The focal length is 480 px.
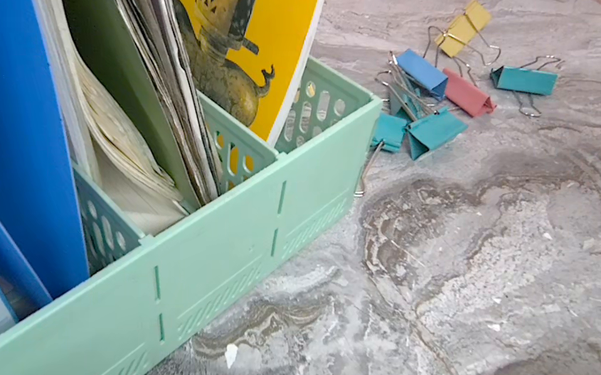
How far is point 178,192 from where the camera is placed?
29.2cm

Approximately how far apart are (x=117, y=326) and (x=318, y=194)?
0.435 ft

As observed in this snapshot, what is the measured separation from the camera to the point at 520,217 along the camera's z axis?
36.5cm

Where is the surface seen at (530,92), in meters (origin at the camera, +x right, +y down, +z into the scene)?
(0.212, -0.084, 0.479)

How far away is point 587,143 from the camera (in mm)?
441

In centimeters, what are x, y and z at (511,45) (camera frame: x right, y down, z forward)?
(22.3, -14.4, 54.5)

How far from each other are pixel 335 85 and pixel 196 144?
4.04 inches

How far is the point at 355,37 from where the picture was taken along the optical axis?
20.08 inches

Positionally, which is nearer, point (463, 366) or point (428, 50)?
point (463, 366)

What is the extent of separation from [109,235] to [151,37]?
91 millimetres

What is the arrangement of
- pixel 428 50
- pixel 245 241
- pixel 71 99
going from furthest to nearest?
pixel 428 50 > pixel 245 241 > pixel 71 99

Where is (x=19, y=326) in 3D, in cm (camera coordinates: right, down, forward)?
(-9.8, 4.5, 15.6)

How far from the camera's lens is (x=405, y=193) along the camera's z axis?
14.23 inches

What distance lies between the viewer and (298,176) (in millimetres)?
250

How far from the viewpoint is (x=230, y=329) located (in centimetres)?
26.4

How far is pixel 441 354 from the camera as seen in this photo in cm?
28.0

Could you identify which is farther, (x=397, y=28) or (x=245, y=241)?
(x=397, y=28)

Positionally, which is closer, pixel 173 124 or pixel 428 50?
pixel 173 124

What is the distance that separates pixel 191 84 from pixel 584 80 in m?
0.451

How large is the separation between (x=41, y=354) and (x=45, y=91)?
9.3cm

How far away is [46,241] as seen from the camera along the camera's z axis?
18.1cm

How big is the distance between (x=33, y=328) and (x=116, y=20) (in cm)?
11.4

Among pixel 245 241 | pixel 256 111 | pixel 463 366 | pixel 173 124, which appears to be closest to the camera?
pixel 173 124
